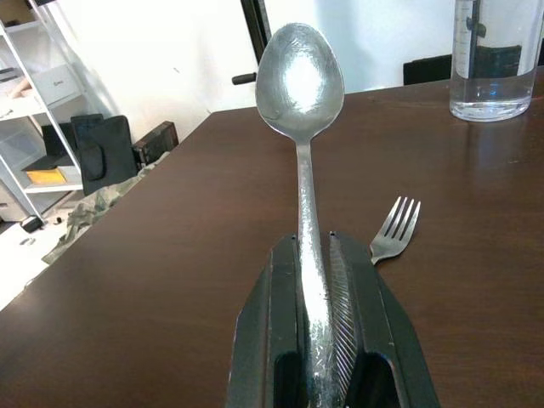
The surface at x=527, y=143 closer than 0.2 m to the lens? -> No
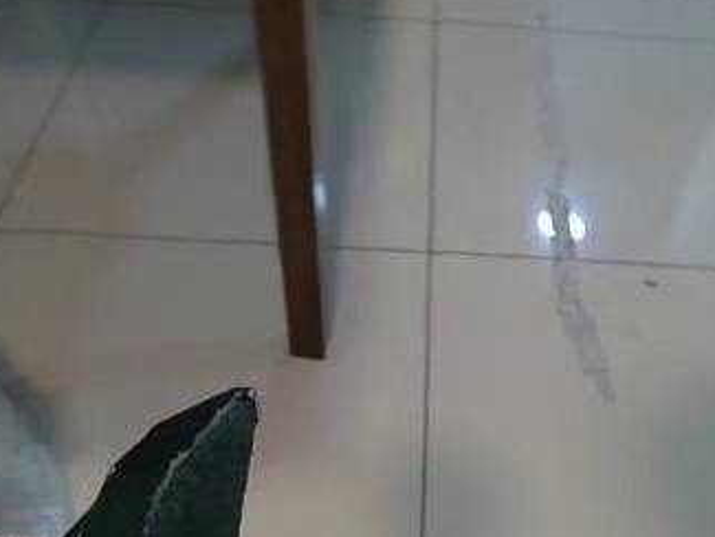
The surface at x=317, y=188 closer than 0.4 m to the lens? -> No
